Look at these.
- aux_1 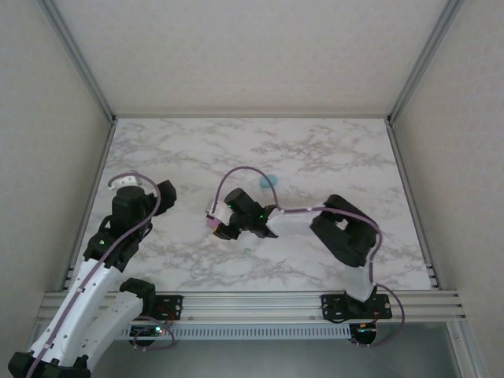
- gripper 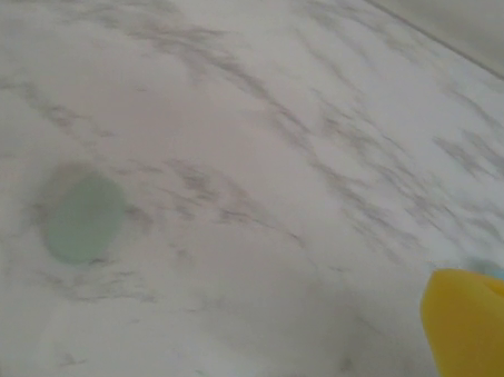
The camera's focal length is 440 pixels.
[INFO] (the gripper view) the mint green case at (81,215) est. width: 4.5 centimeters.
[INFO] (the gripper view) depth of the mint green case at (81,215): 30.1 centimeters.
